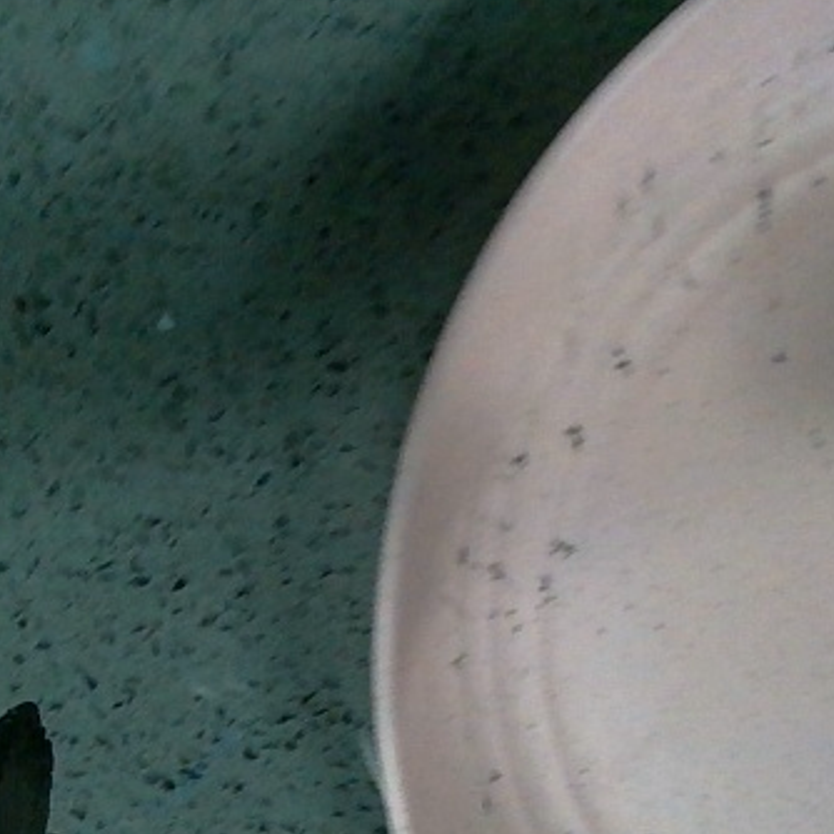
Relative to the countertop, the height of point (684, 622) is 0 millimetres.
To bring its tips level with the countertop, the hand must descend 60 millimetres.
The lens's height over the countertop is 157 millimetres.
